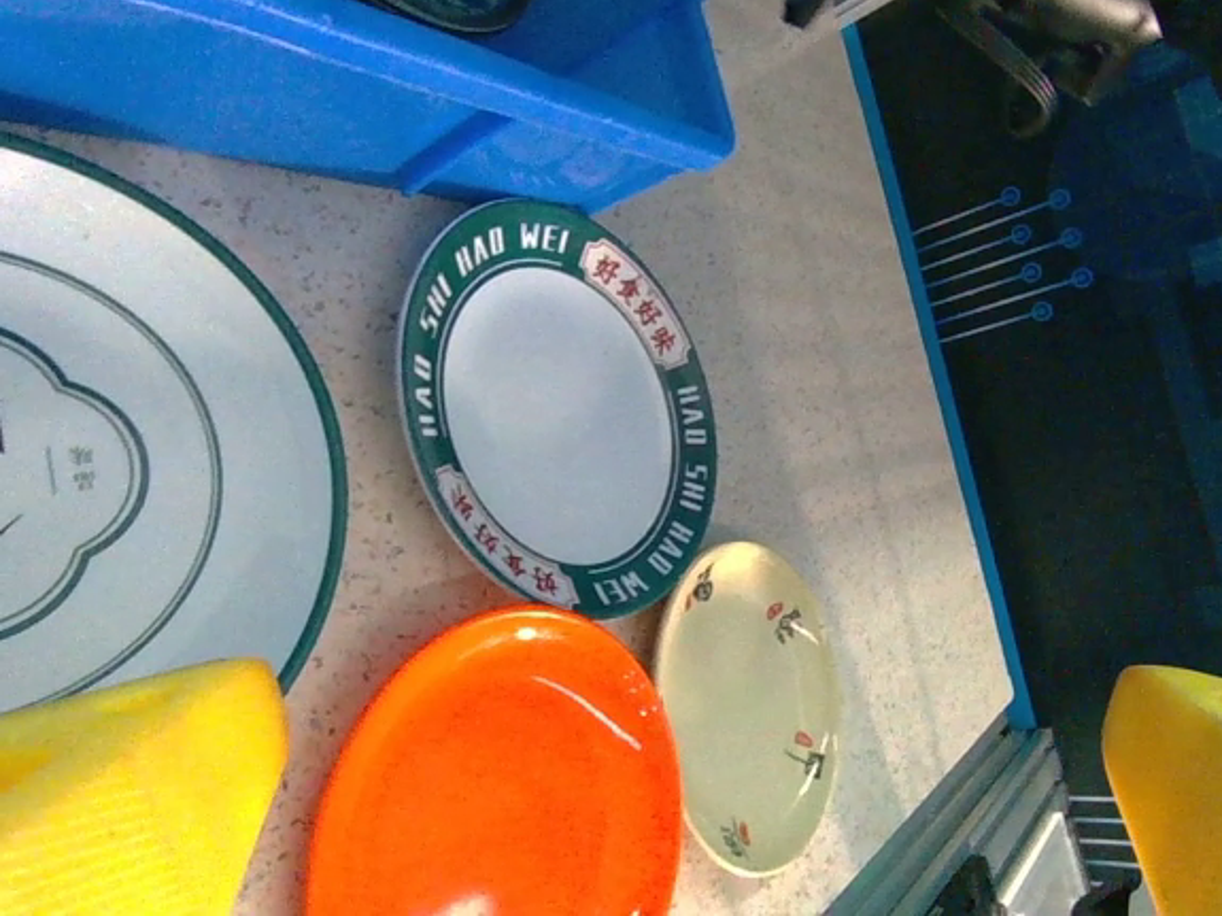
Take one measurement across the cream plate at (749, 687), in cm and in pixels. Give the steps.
Real size ≈ 15.1 cm
Opposite edges: (717, 548), (788, 864)
Size in the image = √((788 - 717)² + (864 - 548)²) = 324 px
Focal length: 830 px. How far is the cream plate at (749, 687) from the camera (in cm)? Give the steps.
Depth = focal length × real size / size in the image = 830 × 15.1 / 324 = 38.7 cm
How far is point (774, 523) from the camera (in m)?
0.48
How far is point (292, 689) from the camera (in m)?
0.25
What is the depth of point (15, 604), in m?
0.20
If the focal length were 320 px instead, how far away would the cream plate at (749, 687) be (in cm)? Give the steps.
Depth = focal length × real size / size in the image = 320 × 15.1 / 324 = 14.9 cm
